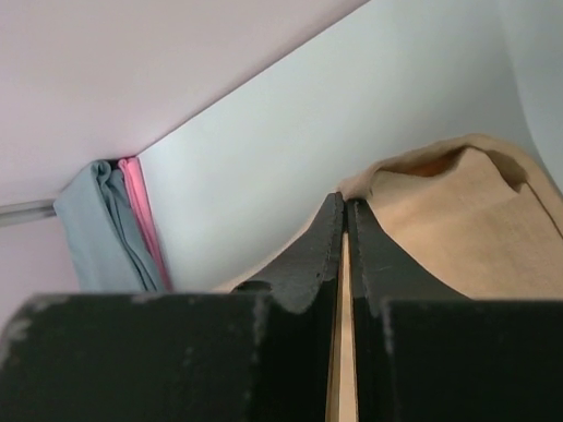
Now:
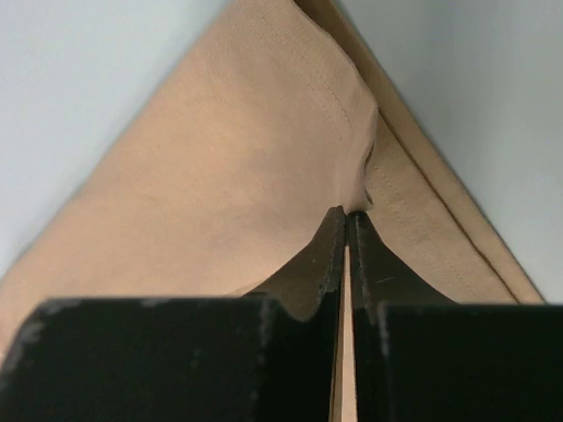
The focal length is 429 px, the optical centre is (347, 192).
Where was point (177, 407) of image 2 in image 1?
on the gripper
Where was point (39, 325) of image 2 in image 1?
on the gripper
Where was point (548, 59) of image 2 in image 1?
out of view
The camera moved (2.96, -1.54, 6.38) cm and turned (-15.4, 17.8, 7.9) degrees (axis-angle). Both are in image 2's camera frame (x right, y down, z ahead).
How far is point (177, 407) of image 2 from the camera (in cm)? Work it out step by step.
Match in image 1: it moves with the camera, so can't triangulate
Depth by eye ≈ 3.2 cm
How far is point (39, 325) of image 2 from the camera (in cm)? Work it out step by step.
Match in image 1: it moves with the camera, so can't triangulate
Depth by eye ≈ 3.6 cm
